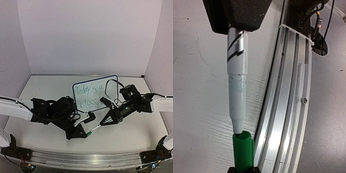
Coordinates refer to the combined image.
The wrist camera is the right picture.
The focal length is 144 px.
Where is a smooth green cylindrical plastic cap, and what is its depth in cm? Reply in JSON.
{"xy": [242, 158], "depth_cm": 7.9}
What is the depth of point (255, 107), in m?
0.245
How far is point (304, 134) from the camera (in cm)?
25.0
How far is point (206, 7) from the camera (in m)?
0.064
